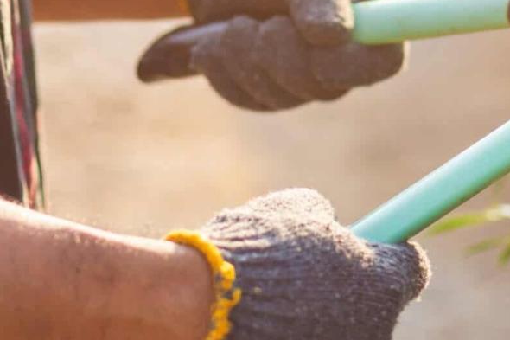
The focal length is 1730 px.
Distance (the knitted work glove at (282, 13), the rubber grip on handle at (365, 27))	8 centimeters
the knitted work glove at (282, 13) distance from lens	98 centimeters
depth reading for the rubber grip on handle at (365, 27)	92 centimeters
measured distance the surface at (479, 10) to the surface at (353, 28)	10 centimeters
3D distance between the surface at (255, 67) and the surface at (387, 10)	9 centimeters
